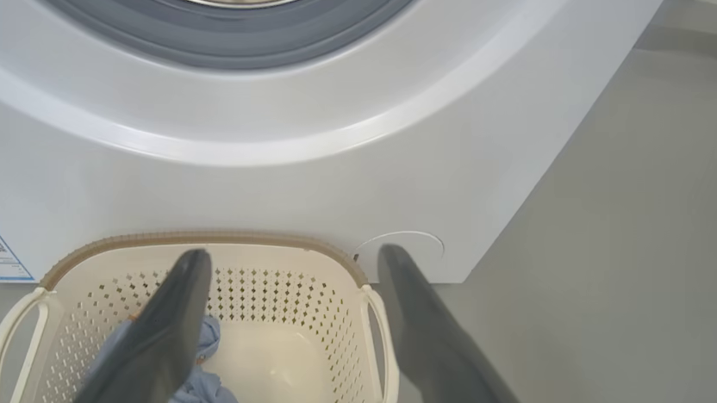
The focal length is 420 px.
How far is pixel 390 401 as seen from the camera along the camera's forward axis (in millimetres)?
319

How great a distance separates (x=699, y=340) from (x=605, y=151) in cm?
36.5

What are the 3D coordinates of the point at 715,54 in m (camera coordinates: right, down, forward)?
(0.967, -0.399, 1.196)

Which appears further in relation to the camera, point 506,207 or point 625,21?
point 506,207

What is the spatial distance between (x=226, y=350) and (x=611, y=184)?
26.41 inches

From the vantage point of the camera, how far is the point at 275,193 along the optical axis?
367 millimetres

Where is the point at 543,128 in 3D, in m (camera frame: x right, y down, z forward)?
(0.149, -0.059, 0.357)

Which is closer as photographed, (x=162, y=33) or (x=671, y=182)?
(x=162, y=33)

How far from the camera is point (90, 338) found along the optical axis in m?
0.38

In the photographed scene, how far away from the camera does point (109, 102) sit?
289 mm

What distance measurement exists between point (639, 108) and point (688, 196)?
0.849ft

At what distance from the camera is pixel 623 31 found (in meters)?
0.30

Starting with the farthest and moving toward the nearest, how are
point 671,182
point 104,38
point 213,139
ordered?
1. point 671,182
2. point 213,139
3. point 104,38

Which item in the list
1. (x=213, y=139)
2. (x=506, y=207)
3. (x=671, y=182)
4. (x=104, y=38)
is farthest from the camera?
(x=671, y=182)

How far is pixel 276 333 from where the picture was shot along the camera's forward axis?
46.8 cm

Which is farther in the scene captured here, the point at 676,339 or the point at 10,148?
the point at 676,339

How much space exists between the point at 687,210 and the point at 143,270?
2.716 feet

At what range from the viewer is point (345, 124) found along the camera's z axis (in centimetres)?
33.7

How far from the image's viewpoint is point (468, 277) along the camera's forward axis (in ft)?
1.88

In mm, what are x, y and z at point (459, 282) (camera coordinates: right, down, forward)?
(125, 101, 549)

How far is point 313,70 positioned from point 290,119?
4.7 centimetres

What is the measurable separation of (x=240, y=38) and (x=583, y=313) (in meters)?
0.53

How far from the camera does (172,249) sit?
378mm
